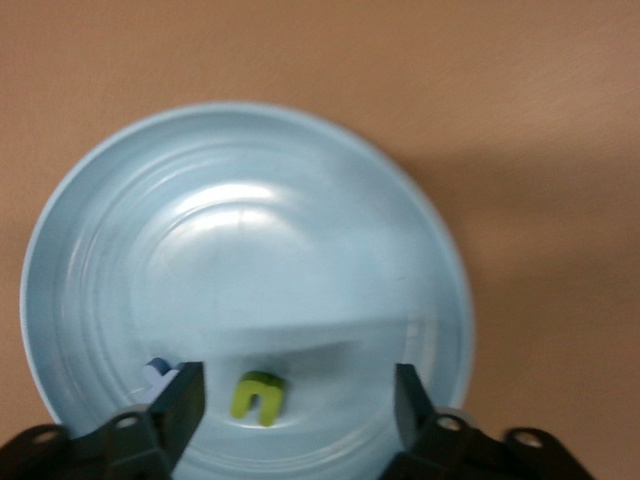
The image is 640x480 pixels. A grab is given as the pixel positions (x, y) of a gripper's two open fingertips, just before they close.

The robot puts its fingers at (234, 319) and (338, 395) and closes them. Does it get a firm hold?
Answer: No

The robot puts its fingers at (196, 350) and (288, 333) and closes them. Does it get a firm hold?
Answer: No

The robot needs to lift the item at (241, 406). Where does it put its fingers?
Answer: [[215, 385], [303, 405]]

